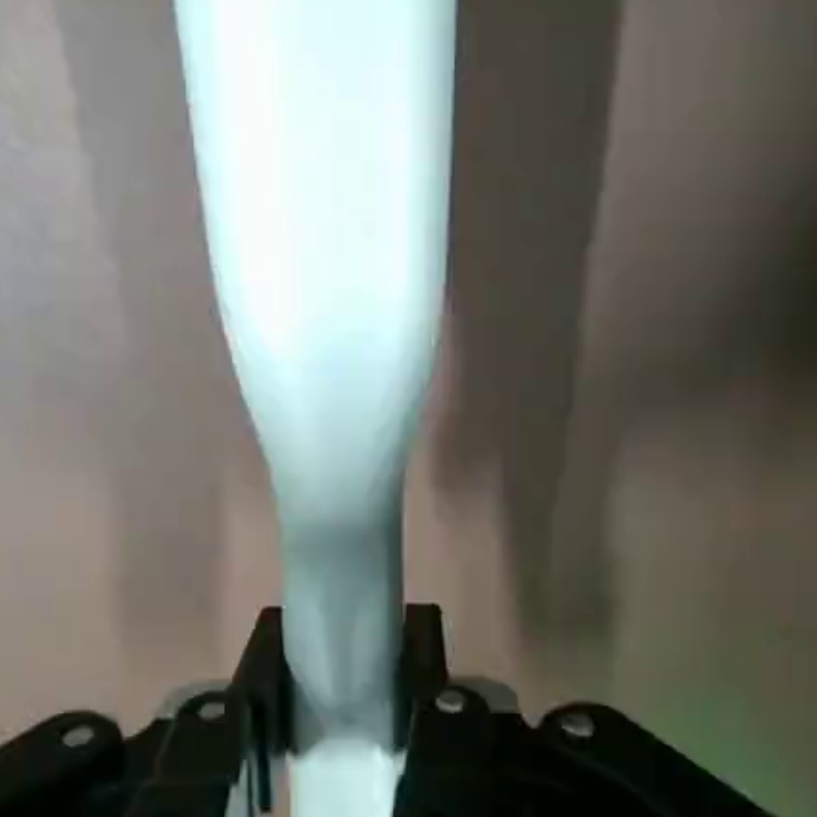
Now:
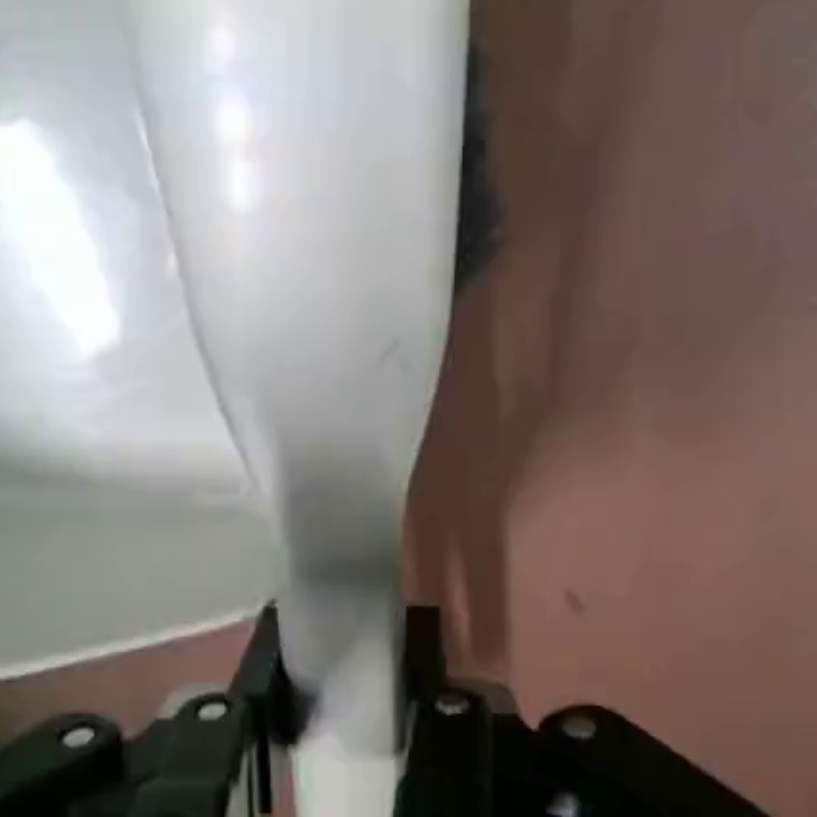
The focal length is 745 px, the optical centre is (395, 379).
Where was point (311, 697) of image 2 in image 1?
moved
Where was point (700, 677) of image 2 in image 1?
out of view
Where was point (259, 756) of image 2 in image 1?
on the gripper
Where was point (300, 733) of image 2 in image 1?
moved
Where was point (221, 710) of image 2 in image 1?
on the gripper
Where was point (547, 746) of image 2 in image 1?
on the gripper
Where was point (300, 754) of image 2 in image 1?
moved
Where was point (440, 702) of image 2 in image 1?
on the gripper
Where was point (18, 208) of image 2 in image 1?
out of view
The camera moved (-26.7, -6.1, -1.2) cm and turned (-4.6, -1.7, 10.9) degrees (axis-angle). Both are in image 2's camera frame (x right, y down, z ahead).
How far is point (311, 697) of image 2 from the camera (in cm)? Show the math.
In image 1: it moved, so can't triangulate
Depth by eye ≈ 12.8 cm
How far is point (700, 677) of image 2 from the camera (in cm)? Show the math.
In image 1: out of view, so can't triangulate
Depth by eye ≈ 21.9 cm
